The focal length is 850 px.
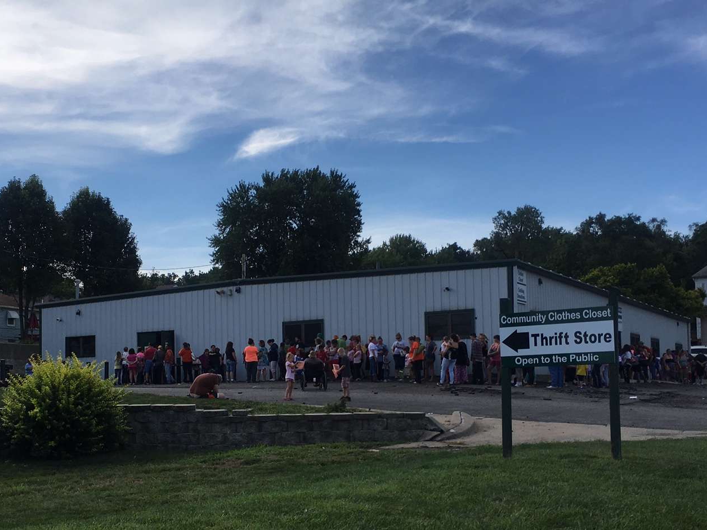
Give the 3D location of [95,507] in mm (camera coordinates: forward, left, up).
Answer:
(9523, 2842, -2671)

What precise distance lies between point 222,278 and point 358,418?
164ft

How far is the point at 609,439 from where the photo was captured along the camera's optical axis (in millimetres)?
13023

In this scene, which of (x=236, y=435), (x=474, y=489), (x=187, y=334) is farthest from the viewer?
(x=187, y=334)

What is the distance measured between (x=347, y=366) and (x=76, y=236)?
4776cm

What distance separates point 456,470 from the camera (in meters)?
9.06

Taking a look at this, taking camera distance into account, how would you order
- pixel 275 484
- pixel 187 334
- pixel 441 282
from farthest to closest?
pixel 187 334, pixel 441 282, pixel 275 484

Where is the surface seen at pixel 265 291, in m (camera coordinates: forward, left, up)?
(31.17, 3.19, -0.95)

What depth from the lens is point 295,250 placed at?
58730 millimetres

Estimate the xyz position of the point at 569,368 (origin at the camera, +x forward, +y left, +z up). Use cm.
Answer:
(2657, -678, -324)

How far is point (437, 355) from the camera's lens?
90.0ft

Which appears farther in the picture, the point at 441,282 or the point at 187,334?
the point at 187,334

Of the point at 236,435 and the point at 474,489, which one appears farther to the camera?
the point at 236,435

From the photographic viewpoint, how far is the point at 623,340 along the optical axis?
116ft

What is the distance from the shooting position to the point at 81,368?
45.7ft

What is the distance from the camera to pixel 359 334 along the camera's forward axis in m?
29.1

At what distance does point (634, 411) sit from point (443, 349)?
7.15 meters

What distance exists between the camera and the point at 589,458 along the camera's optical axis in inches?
386

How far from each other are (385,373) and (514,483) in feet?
64.0

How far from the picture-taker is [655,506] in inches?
294

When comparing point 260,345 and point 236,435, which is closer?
point 236,435

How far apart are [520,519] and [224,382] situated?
23405mm

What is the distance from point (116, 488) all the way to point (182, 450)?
346cm
